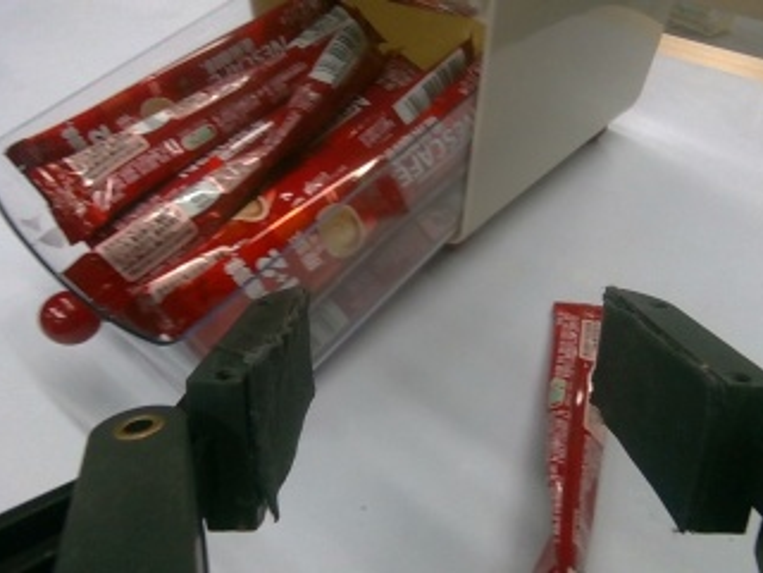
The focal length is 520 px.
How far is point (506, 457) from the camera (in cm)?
16.8
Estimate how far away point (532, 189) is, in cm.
26.1
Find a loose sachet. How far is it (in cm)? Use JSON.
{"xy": [573, 442], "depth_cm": 15.2}
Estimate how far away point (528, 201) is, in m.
0.254
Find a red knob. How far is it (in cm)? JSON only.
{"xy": [67, 316], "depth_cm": 15.8}
